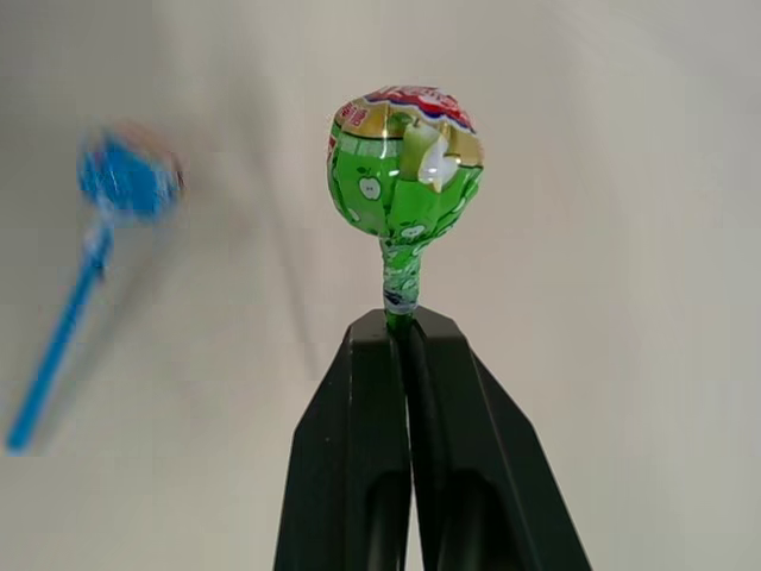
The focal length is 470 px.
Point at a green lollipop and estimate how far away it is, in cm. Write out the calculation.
Position in the image: (406, 155)
Opposite edges: (353, 225), (482, 167)
Span in the image = √((482 - 353)² + (225 - 167)²) = 141 px
True span ≈ 2.4 cm
Distance = focal length · true span / span in the image = 470 · 2.4 / 141 = 8.0 cm
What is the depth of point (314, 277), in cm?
16.0
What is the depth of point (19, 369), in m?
0.134
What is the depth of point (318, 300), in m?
0.158
